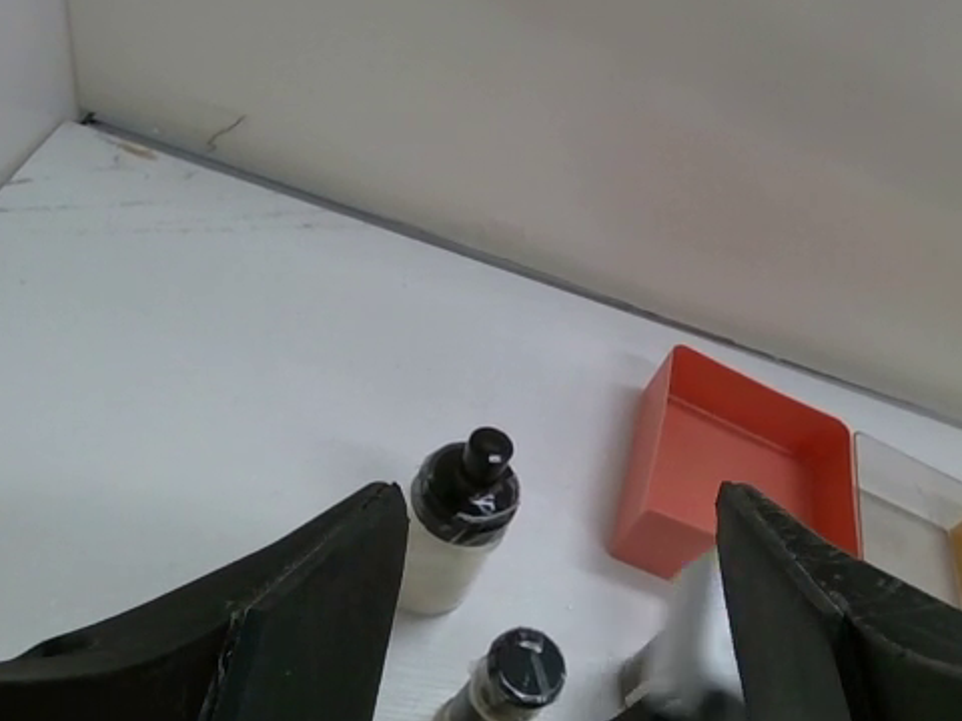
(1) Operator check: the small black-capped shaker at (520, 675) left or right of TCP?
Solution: Left.
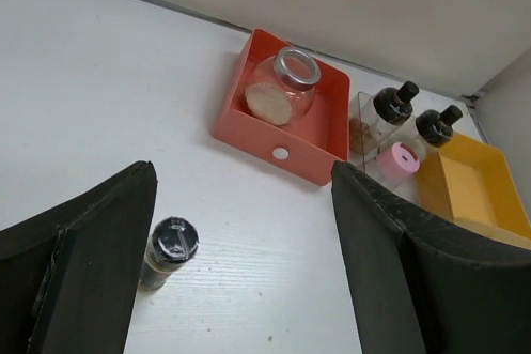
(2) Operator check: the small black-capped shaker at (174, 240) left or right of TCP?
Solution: Left.
